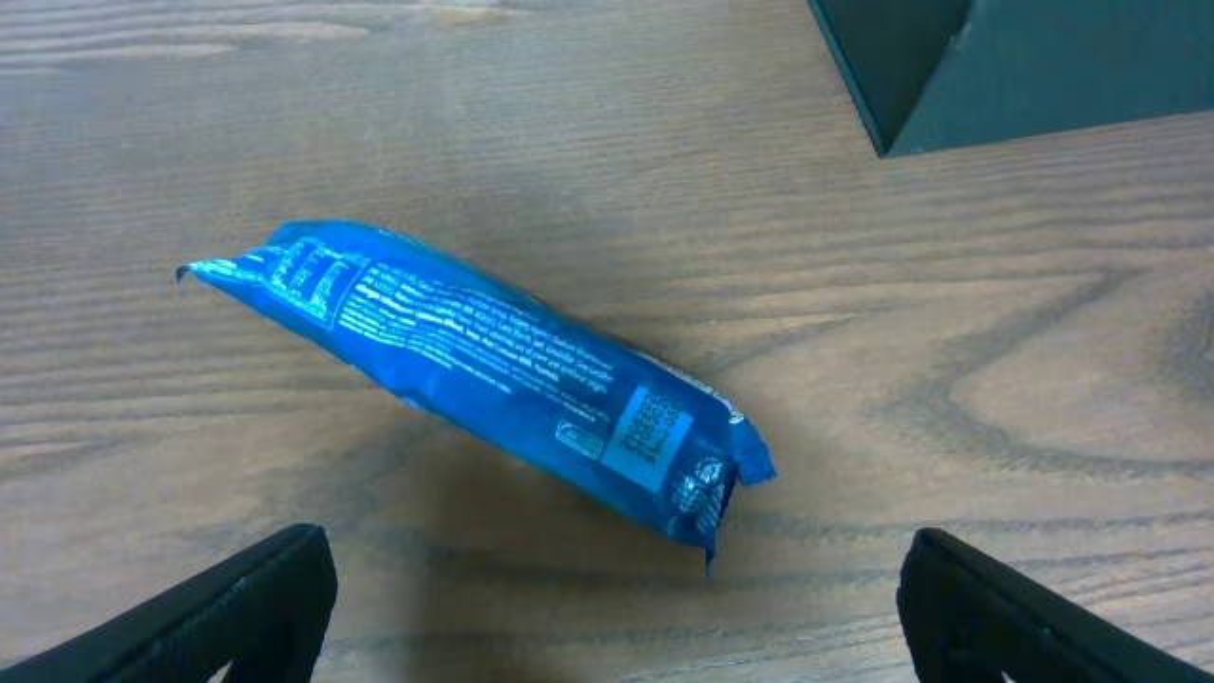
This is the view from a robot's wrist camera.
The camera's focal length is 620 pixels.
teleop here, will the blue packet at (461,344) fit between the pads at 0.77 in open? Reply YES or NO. NO
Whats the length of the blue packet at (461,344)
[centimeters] I'd put the blue packet at (461,344) at 15.5 cm.
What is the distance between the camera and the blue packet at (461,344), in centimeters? Its depth is about 17.6 cm.
